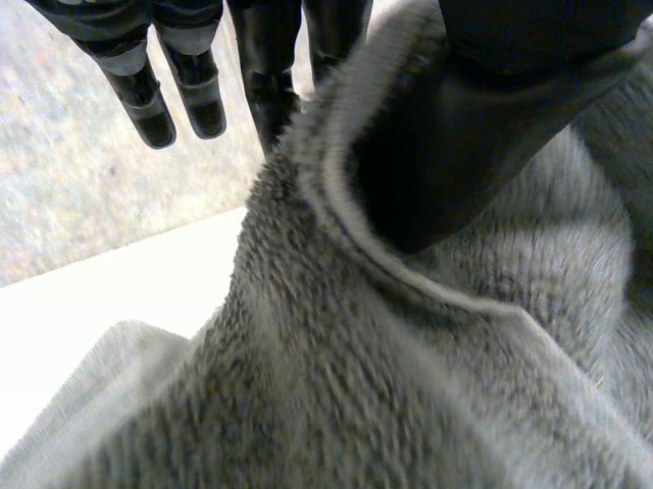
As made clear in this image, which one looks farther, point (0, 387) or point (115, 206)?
point (115, 206)

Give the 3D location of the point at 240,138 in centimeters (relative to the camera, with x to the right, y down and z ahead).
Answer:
(-12.3, -15.5, 56.5)

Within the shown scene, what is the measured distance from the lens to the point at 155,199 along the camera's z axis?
0.541 meters

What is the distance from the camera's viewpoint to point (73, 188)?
500 millimetres

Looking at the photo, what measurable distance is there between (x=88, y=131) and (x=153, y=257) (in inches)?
6.93

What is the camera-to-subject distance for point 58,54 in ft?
1.503

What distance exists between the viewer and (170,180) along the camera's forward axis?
0.542m

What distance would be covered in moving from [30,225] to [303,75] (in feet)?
1.345

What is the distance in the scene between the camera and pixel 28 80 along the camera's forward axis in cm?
45.4

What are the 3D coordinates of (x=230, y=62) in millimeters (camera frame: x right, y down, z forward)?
(-130, -249, 533)

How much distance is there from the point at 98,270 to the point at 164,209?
4.79 inches

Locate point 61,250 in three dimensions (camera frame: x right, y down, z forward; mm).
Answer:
(-342, 3, 511)

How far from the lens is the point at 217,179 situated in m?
0.567

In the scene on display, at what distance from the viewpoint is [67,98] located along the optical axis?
473 millimetres

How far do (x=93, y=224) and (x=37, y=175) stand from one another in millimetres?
83

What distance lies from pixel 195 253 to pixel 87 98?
0.230 meters

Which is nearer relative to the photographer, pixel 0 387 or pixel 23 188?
pixel 0 387

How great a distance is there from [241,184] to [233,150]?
0.050 metres

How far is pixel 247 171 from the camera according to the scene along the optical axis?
0.581 metres

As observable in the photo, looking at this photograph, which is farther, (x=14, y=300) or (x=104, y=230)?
(x=104, y=230)

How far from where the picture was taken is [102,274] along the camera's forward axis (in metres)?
0.459

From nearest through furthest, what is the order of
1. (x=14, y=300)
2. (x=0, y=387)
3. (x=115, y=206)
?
(x=0, y=387), (x=14, y=300), (x=115, y=206)

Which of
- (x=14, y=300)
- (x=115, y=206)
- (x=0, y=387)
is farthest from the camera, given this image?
(x=115, y=206)
